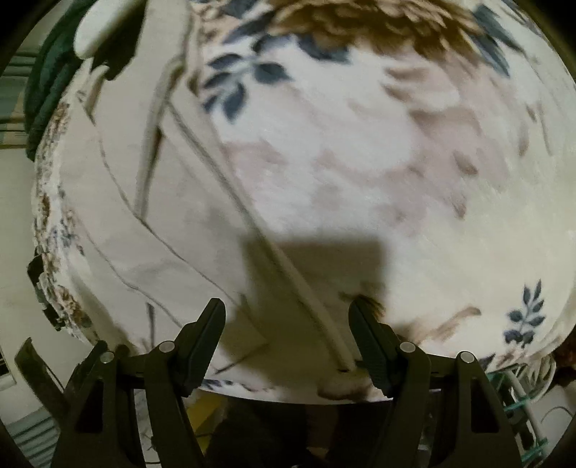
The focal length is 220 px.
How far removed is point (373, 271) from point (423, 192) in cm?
5.5

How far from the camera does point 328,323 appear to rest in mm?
144

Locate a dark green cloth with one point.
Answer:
[47,79]

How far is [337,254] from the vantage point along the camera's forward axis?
12.9 centimetres

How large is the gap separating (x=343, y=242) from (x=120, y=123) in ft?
0.698

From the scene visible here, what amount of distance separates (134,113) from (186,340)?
183 mm

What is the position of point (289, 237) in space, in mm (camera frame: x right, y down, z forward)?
(1, -4, 135)

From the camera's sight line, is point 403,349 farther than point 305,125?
No

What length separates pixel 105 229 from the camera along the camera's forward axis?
0.557ft

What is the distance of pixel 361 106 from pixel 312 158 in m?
0.041

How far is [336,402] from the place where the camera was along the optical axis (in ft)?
0.537

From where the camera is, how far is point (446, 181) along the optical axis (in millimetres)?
97

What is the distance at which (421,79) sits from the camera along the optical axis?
0.082m

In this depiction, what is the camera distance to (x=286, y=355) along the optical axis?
16.3 centimetres

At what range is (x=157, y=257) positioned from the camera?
16.8 cm

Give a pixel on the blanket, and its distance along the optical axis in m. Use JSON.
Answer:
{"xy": [378, 162], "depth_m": 0.107}

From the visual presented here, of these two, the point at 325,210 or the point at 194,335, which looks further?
the point at 325,210

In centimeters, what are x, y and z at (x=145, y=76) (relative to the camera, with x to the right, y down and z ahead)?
(-12.2, -14.2, 12.0)

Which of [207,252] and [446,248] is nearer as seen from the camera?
[446,248]
